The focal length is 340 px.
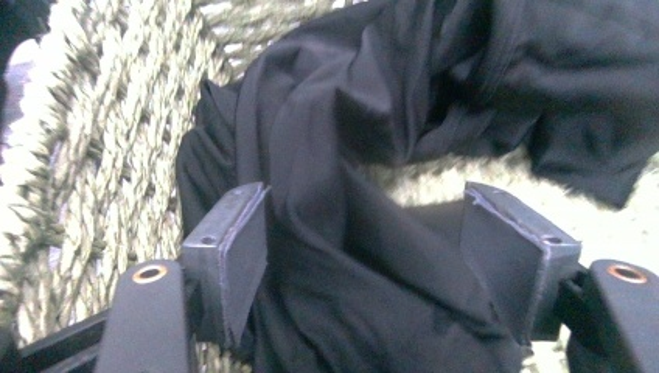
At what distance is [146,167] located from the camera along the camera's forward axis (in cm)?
10.9

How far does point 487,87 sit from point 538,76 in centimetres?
1.8

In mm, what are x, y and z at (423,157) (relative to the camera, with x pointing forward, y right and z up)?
(168, 47, 14)

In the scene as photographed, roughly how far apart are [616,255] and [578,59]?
0.089 meters

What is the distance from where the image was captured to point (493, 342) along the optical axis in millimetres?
129

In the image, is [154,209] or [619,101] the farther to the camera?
[619,101]

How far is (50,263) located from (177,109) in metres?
0.085

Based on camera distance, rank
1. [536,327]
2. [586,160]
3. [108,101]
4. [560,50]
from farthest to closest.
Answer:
[586,160]
[560,50]
[108,101]
[536,327]

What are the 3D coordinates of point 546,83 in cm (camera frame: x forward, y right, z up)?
(12.9, 8.4, 4.0)

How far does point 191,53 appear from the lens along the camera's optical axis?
0.533ft

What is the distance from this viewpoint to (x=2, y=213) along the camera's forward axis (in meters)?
0.063

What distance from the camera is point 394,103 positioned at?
13.9cm

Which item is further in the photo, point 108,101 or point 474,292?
point 474,292

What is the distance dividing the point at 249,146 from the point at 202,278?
0.051 metres

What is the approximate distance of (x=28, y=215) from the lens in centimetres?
6.8

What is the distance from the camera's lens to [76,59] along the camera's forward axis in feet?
0.298

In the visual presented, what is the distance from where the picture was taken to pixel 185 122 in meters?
0.145
